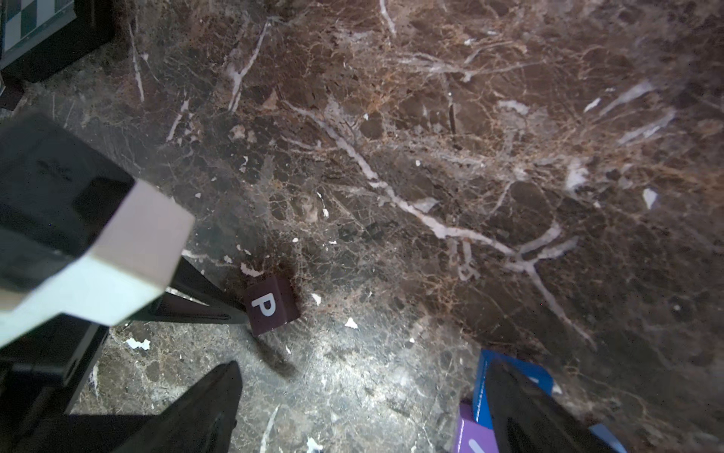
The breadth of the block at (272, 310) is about 3.5cm.
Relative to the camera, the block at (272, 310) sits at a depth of 17.2cm.
